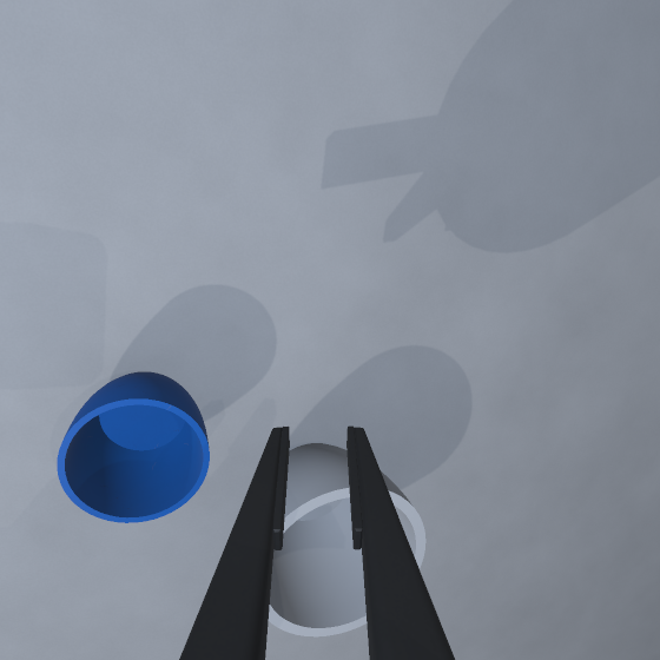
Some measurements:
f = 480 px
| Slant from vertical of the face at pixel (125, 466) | 14 deg |
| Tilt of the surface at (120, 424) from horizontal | 0 deg |
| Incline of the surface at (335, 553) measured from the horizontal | 73 deg |
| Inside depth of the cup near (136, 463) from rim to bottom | 3.6 cm |
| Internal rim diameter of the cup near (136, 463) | 4.4 cm |
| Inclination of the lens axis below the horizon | 65 deg |
